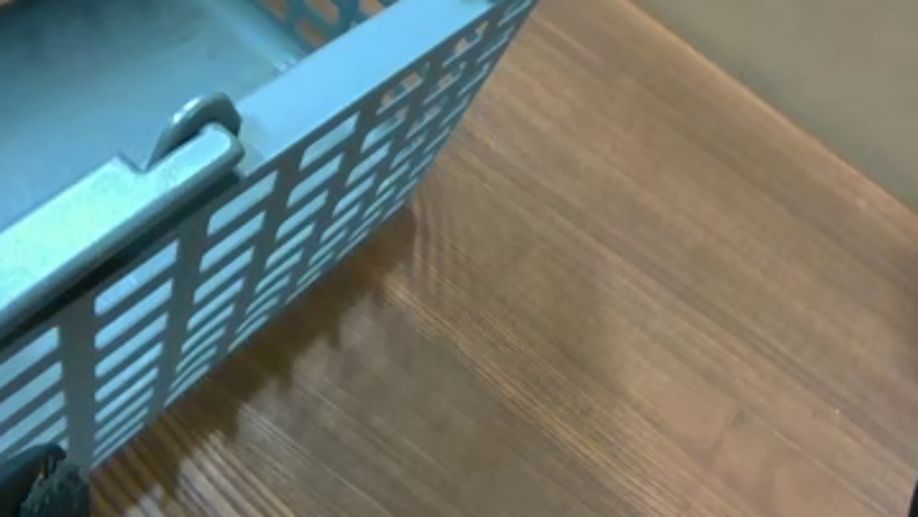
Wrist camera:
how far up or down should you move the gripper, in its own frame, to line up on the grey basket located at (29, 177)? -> down 10.1 cm
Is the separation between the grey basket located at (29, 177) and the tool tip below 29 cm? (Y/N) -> N
